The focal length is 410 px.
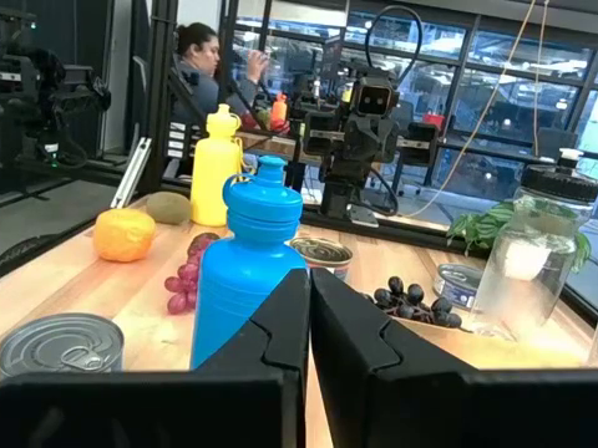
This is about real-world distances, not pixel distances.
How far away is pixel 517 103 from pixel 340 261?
4839 millimetres

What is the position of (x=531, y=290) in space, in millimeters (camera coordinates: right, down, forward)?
(239, 69, 430)

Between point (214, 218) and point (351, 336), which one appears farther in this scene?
point (214, 218)

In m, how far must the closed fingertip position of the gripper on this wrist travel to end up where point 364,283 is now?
0.48

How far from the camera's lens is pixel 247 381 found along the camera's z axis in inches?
1.35

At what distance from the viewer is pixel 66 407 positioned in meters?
0.03

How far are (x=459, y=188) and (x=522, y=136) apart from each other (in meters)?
0.87

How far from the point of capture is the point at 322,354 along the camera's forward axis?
3.65 inches

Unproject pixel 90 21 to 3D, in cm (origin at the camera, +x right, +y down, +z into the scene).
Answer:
(-176.9, -171.5, 330.2)

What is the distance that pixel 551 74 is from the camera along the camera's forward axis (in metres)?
4.49

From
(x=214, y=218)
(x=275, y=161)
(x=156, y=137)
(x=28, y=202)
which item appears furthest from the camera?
(x=28, y=202)

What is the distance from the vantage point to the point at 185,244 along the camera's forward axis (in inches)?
23.20

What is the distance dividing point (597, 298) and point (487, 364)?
11.211ft

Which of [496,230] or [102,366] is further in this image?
[496,230]

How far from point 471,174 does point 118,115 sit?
3807 mm

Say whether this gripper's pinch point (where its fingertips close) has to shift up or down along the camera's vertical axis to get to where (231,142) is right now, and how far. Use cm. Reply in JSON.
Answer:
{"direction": "up", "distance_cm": 14.9}

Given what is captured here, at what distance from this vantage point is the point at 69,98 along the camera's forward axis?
2.677 feet

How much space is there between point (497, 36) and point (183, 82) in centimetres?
465.4

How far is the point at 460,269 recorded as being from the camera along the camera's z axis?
612 mm

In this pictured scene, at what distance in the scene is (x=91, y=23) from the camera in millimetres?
3307

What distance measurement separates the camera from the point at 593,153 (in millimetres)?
4667

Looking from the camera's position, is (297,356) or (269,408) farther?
(297,356)

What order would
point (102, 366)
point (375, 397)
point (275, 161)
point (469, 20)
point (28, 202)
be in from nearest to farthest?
point (375, 397) < point (275, 161) < point (102, 366) < point (28, 202) < point (469, 20)

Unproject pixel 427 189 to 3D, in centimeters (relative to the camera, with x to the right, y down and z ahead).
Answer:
(149.0, -40.0, 479.7)

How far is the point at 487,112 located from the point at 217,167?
15.171 feet

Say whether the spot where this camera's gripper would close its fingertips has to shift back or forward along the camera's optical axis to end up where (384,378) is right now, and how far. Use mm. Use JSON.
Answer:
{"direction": "back", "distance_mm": 51}

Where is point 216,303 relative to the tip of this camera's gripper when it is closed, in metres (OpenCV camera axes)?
(-0.052, 0.027, 0.117)
